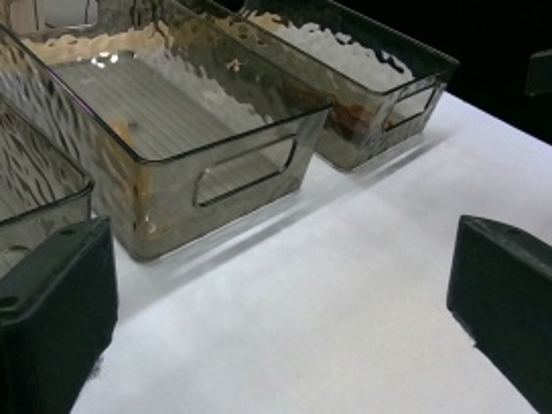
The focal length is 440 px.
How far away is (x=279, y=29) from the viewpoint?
1.824ft

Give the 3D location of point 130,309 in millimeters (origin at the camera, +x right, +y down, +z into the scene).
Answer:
(-79, 55, 233)

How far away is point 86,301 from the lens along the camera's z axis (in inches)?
2.98

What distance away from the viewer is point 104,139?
22.7cm

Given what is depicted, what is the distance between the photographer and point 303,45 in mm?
539

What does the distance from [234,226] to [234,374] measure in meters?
0.107

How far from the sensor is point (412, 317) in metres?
0.279

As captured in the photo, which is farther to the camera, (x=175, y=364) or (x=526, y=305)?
(x=175, y=364)

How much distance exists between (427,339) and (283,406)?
103 millimetres

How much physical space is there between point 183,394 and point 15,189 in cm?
16.5

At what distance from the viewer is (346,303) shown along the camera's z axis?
274 mm

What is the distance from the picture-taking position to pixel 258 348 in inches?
9.31

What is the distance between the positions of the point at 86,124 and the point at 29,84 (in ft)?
0.255

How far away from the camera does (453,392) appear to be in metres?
0.245

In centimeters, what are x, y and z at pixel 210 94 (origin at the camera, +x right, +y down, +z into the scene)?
(-5.9, -10.0, 39.0)

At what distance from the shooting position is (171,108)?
0.391 metres

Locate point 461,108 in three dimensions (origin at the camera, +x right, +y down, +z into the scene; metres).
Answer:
(0.222, -0.119, 0.543)

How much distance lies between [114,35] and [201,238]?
0.880ft

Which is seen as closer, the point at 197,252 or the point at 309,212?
the point at 197,252

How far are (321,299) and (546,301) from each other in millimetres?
207

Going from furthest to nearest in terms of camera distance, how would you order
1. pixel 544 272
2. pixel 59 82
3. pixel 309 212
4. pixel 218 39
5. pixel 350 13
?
pixel 350 13
pixel 218 39
pixel 309 212
pixel 59 82
pixel 544 272

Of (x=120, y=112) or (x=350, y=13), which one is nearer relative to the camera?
(x=120, y=112)

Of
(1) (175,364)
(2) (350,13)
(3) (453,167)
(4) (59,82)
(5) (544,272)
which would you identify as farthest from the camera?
(2) (350,13)
